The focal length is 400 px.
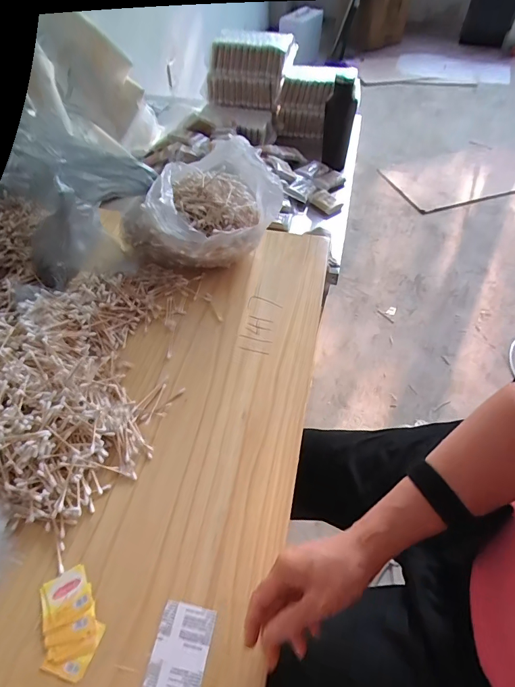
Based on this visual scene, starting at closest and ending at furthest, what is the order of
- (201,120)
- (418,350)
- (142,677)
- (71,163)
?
(142,677) → (71,163) → (201,120) → (418,350)

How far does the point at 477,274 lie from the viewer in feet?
4.445

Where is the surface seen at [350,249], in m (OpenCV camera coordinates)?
(0.343, -0.346, 1.459)

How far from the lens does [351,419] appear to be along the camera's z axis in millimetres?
1051

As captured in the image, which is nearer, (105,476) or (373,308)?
(105,476)

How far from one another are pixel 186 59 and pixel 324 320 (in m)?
1.365

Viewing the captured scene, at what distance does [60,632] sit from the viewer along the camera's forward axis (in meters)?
0.389

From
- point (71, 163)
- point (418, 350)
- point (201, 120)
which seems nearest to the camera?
point (71, 163)

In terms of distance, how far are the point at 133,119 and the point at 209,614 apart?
1.162 metres

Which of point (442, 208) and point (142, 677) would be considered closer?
point (142, 677)

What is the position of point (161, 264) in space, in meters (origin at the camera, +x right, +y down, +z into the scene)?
(-0.172, -0.142, 0.711)

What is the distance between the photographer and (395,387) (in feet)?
3.689

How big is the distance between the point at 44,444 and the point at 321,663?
1.223ft

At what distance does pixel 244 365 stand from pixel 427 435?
0.269 m

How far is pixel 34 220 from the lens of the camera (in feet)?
2.253

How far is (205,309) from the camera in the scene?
66.3cm

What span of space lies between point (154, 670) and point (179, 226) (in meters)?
0.523

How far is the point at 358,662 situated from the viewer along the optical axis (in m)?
0.371

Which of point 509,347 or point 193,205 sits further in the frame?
point 509,347

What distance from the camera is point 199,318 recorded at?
2.129 ft

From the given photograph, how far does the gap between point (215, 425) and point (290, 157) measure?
827mm

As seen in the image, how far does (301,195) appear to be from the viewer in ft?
3.018

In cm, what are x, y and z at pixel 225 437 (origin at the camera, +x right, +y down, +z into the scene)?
(-4.2, 12.3, 51.7)
